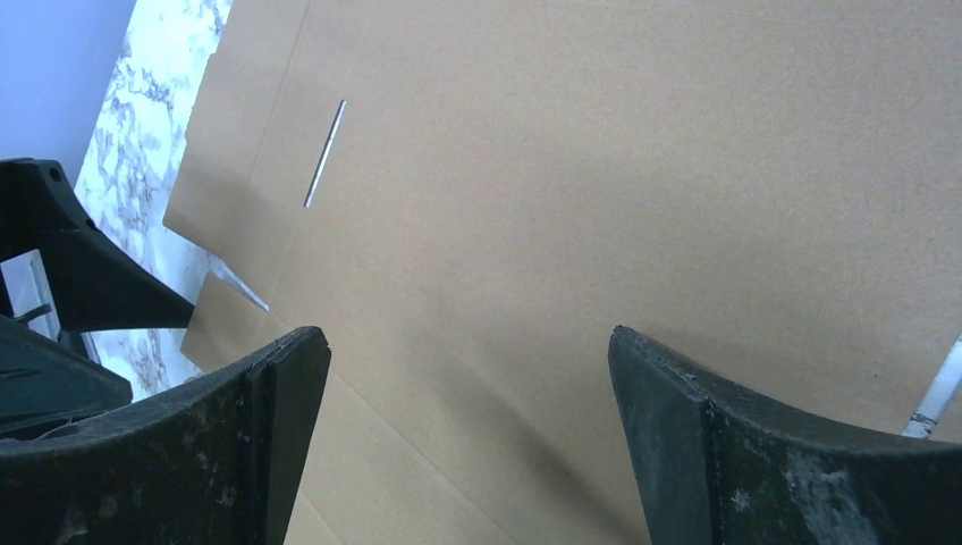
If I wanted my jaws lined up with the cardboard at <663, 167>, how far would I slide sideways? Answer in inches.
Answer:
Right 2.4 in
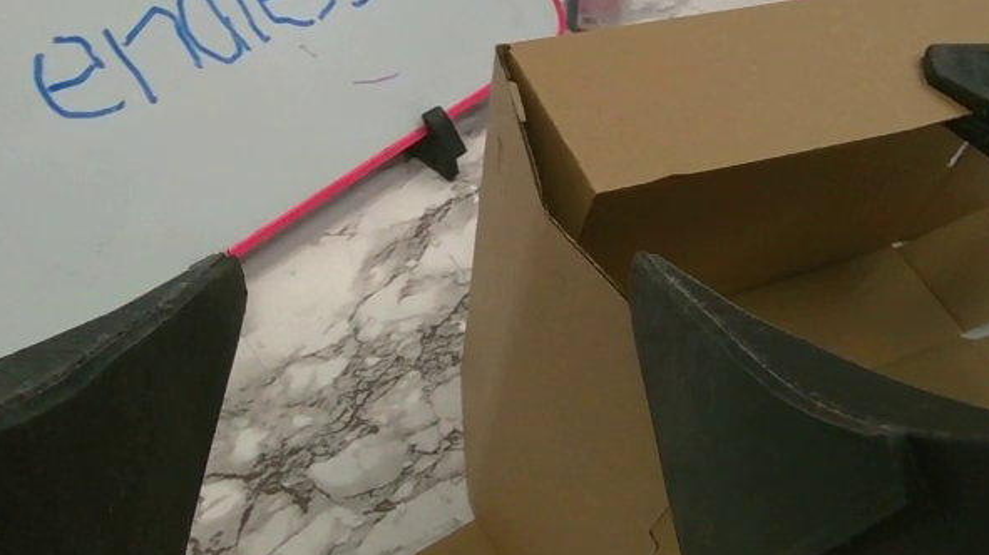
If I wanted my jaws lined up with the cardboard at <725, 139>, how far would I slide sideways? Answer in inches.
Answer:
Right 2.9 in
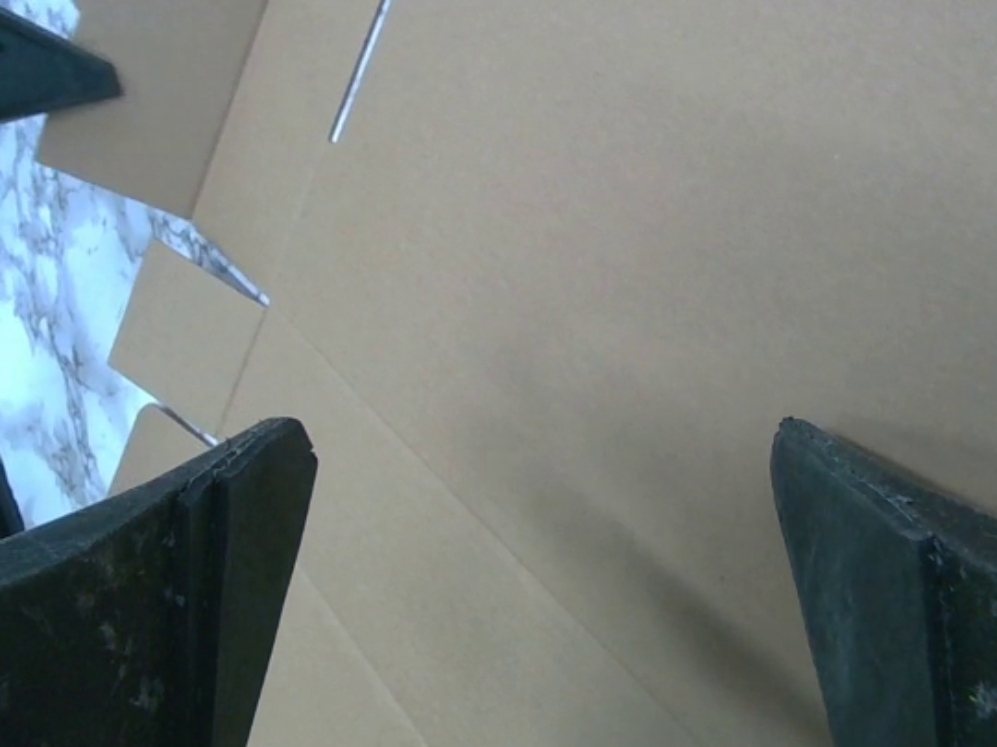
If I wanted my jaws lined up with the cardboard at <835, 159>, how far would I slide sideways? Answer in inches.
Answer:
Right 2.3 in
